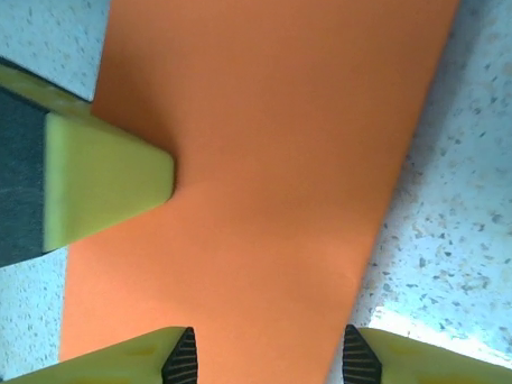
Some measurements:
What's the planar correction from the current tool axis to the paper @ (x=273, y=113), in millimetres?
right by 1 mm / up by 34 mm

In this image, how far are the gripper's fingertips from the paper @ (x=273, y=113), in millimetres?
65 mm

